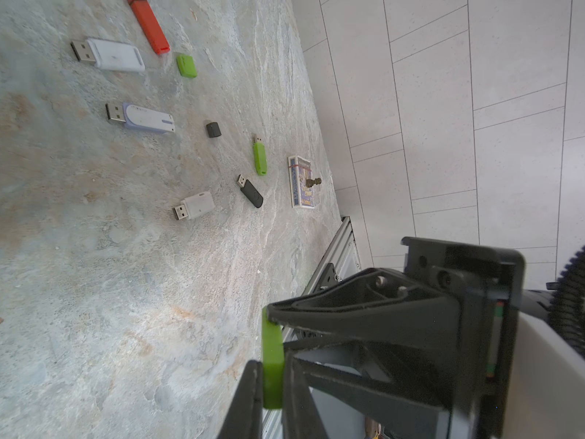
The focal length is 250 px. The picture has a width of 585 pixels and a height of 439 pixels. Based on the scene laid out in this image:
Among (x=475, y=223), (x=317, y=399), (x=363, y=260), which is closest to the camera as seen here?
(x=317, y=399)

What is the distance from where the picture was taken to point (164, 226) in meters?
0.218

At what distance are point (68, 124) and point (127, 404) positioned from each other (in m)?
0.197

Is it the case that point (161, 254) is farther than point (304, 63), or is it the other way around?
point (304, 63)

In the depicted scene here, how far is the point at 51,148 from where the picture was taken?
0.153 meters

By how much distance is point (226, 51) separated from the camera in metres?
0.327

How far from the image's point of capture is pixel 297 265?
43.0 cm

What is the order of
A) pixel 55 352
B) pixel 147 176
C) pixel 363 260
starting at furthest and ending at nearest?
pixel 363 260
pixel 147 176
pixel 55 352

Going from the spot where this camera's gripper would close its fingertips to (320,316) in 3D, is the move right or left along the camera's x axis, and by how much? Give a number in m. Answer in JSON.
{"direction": "right", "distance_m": 0.020}

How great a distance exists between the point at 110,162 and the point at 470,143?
0.658 metres

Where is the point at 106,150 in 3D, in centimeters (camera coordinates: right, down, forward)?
(-14.5, -5.0, 18.3)

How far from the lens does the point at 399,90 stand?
1.883 ft

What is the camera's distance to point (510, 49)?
1.619 feet

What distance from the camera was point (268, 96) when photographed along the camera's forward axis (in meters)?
0.407

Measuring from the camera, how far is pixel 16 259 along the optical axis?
0.432 ft

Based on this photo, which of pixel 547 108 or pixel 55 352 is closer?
pixel 55 352

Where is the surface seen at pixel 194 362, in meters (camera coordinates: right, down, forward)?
(-0.096, 0.131, 0.228)

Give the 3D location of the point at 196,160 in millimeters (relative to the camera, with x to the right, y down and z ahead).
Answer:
(-105, -59, 262)

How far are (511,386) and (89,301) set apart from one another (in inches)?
9.45

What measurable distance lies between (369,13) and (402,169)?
12.66 inches

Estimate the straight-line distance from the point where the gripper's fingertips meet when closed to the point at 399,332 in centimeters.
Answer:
5.8

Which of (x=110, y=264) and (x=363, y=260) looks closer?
(x=110, y=264)

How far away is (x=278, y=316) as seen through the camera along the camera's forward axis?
125mm

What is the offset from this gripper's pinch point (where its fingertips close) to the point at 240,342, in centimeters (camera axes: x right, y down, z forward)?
(-5.7, 8.5, 19.3)

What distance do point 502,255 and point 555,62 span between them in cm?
59.2

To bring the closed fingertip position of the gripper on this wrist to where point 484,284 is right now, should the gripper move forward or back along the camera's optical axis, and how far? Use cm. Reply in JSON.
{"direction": "forward", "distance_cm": 1.8}

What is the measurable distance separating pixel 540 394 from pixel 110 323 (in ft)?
0.781
